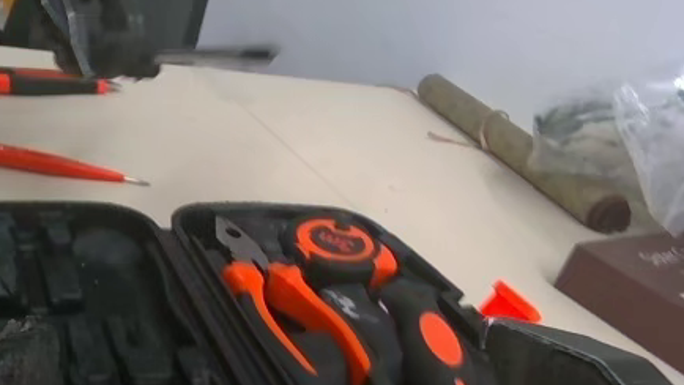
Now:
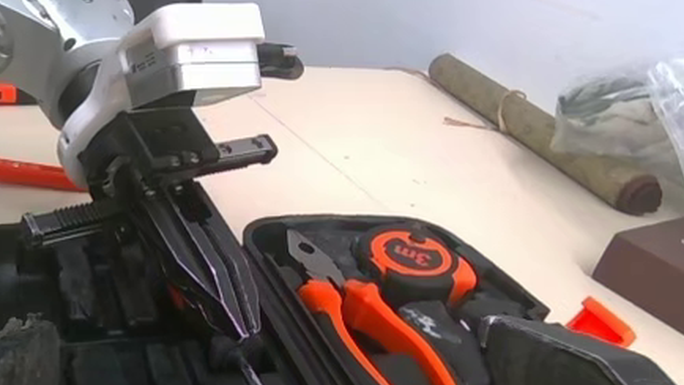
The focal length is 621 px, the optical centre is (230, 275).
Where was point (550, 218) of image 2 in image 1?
[515, 231]
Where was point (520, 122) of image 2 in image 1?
[501, 140]
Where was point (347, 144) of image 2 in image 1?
[324, 150]
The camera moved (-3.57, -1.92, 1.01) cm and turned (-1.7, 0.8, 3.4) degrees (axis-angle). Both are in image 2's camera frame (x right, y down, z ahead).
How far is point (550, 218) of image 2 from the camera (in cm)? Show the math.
Same point in image 1: (515, 231)
Lens distortion: small
Corrected for the turn = (515, 231) rotated by (1.7, -0.8, -3.4) degrees = (502, 196)
Disparity in x = 502 - 550 = -48 px
Pixels from centre = 502 - 230 = 272 px
Depth = (focal length * move right - pixels from centre * move ahead) / disparity = (621 * (-3.57) - 272 * 1.01) / (-48) = (-2216.97 - 274.72) / (-48) = -2491.69 / (-48) = 51.9 cm
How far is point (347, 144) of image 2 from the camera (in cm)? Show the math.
Same point in image 1: (324, 150)
Lens distortion: small
Corrected for the turn = (324, 150) rotated by (1.7, -0.8, -3.4) degrees = (308, 126)
Disparity in x = 308 - 347 = -39 px
Pixels from centre = 308 - 230 = 78 px
Depth = (focal length * move right - pixels from centre * move ahead) / disparity = (621 * (-3.57) - 78 * 1.01) / (-39) = (-2216.97 - 78.78) / (-39) = -2295.75 / (-39) = 58.9 cm
